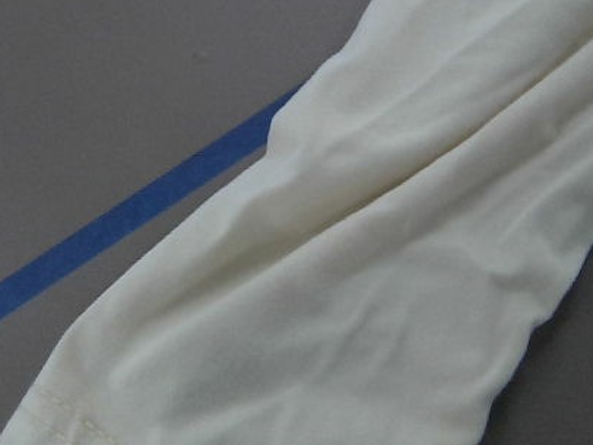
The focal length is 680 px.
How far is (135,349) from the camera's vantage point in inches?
7.00

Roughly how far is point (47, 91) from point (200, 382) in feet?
0.346

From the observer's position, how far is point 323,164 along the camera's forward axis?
0.615 ft

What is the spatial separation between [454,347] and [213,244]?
0.067 m

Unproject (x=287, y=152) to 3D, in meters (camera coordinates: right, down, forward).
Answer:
(-0.003, -0.020, 0.190)

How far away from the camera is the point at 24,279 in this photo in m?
0.192

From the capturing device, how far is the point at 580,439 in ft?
0.551

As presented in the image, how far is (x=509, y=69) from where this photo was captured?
192mm

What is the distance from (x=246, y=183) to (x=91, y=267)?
5.1 cm

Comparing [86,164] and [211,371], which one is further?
[86,164]

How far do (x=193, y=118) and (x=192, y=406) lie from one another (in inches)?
3.29

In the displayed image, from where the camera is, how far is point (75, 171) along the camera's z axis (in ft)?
0.659

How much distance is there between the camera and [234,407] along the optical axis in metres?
0.173

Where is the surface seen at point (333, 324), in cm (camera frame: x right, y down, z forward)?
(0.9, 2.6, 17.6)

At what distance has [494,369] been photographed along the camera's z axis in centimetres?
17.1

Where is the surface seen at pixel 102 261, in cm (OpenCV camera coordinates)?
(-5.5, 1.1, 19.2)

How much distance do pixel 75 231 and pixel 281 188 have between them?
0.062 metres

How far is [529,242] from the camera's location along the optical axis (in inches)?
7.02

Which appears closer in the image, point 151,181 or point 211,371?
point 211,371

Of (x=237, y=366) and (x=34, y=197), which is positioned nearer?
(x=237, y=366)

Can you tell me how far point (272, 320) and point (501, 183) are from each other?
7.1cm
